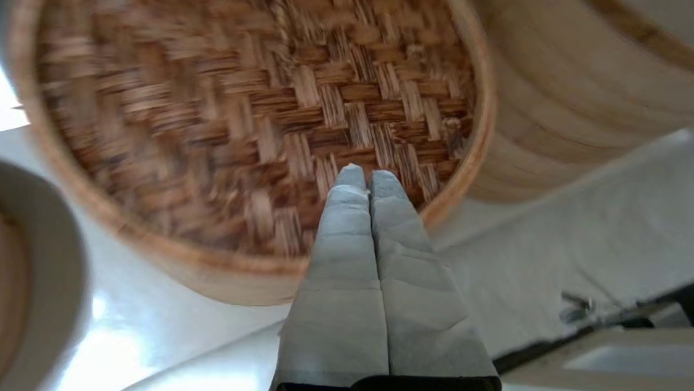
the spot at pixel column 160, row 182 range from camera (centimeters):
18
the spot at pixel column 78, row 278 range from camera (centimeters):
37
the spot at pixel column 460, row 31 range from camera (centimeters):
25
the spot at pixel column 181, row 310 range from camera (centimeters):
38
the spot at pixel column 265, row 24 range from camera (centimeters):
21
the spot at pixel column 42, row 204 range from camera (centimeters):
38
